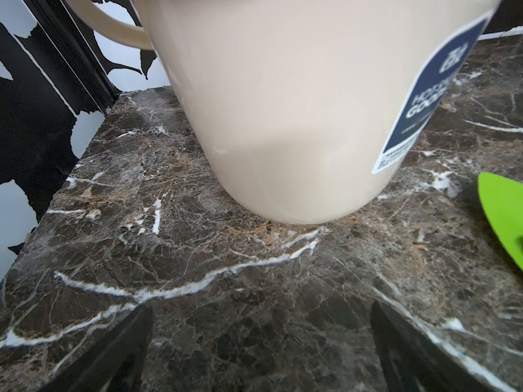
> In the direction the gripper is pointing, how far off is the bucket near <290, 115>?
0.034 m.
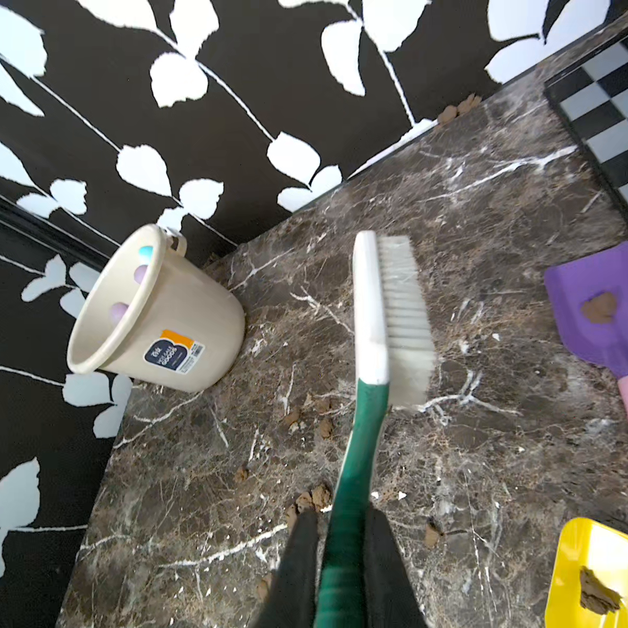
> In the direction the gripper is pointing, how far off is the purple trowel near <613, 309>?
0.185 m.
